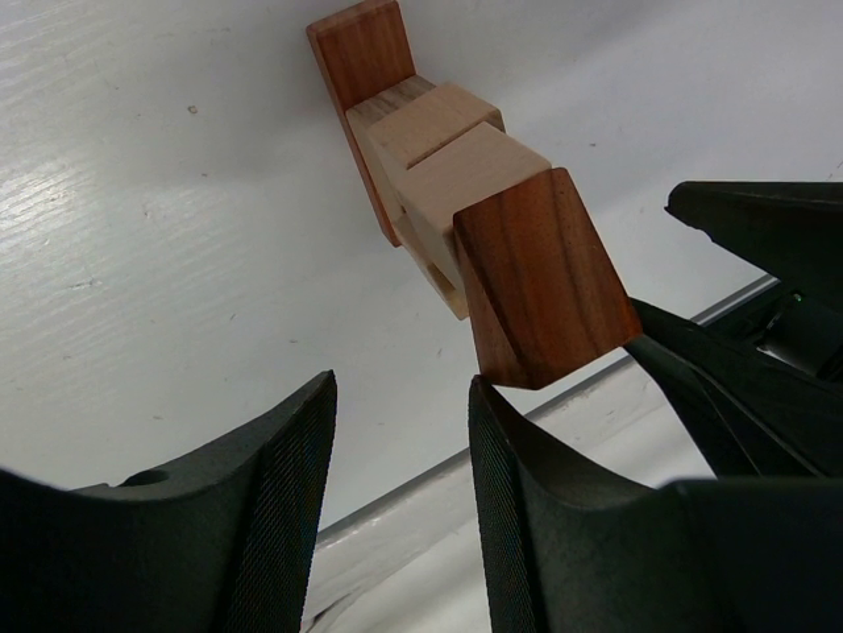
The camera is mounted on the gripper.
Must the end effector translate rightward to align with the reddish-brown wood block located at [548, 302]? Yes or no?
Yes
